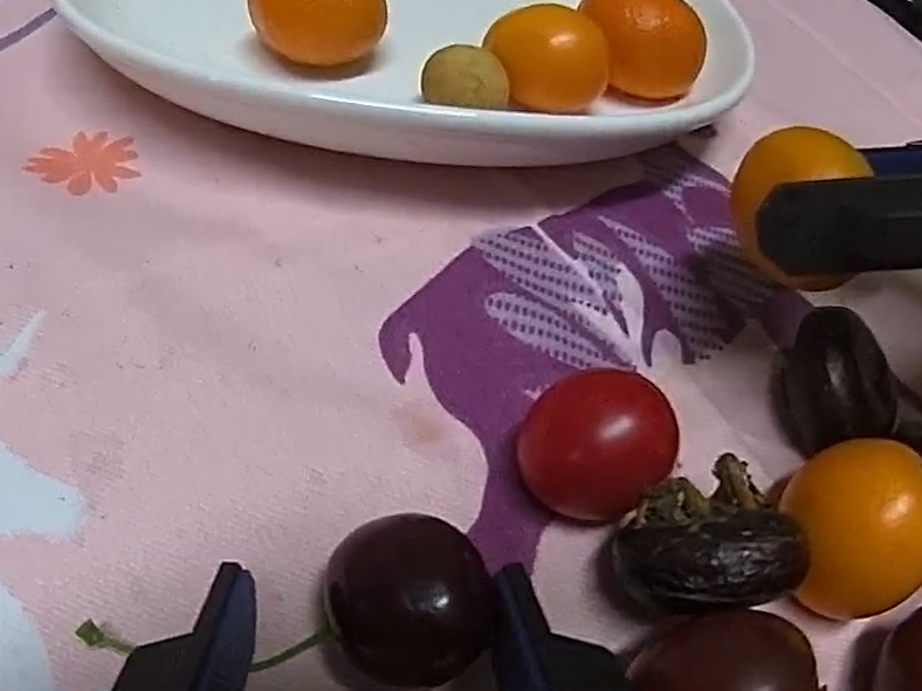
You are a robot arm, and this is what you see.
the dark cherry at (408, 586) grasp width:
0.03m
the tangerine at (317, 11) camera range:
0.18m
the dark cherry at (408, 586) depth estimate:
0.11m
